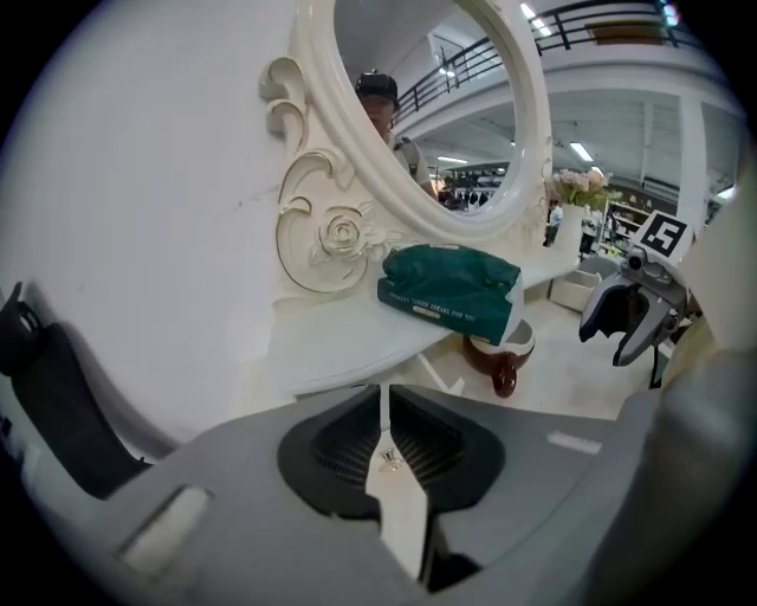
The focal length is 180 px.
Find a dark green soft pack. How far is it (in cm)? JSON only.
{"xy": [452, 288], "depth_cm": 16.9}
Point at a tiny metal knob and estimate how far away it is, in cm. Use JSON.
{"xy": [388, 457], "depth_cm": 12.7}
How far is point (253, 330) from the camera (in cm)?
26.0
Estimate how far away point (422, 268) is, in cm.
18.7
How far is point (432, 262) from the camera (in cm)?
18.0
